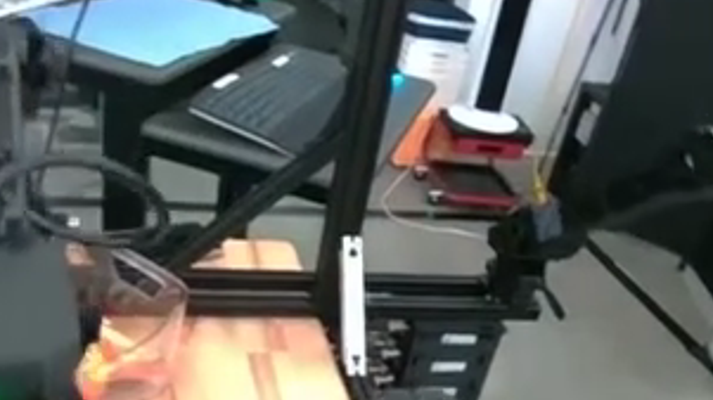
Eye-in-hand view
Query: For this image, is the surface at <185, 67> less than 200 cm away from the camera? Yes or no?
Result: yes
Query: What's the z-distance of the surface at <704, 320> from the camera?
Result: 284.8 cm
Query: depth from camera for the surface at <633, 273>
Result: 314.2 cm
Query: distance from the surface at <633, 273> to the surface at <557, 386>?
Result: 100.9 cm
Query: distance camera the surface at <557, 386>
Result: 231.7 cm
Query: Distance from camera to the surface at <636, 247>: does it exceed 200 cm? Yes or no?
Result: yes
